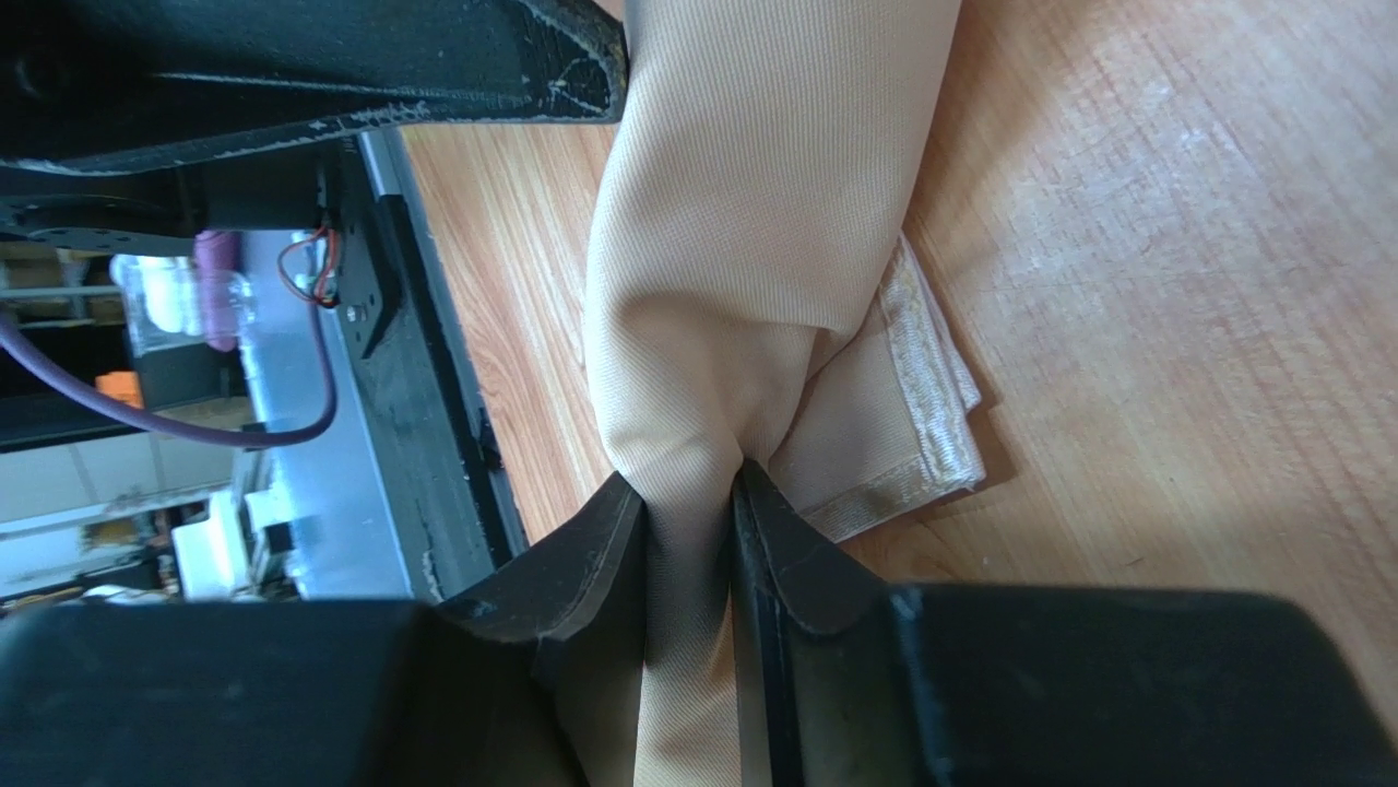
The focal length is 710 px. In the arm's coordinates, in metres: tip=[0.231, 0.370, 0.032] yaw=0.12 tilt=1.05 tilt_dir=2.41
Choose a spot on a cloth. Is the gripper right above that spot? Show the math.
Cloth: at (773, 356)
Spot straight below the gripper: (746, 457)
Error right in the picture: about 0.024 m
Error up in the picture: about 0.026 m
Picture right, in the arm's axes = (cos(yaw), sin(yaw)) = (cos(0.12), sin(0.12)) = (0.993, 0.120)
Picture up, in the arm's axes = (-sin(yaw), cos(yaw)) = (-0.120, 0.993)
Move = error right * picture right + error up * picture up = 0.024 * (0.993, 0.120) + 0.026 * (-0.120, 0.993) = (0.021, 0.029) m
Goal = tip + move = (0.231, 0.370) + (0.021, 0.029) = (0.252, 0.399) m
Distance to move = sqrt(0.021^2 + 0.029^2) = 0.036 m
Lined up (within 0.02 m)? 0.036 >= 0.02, so no
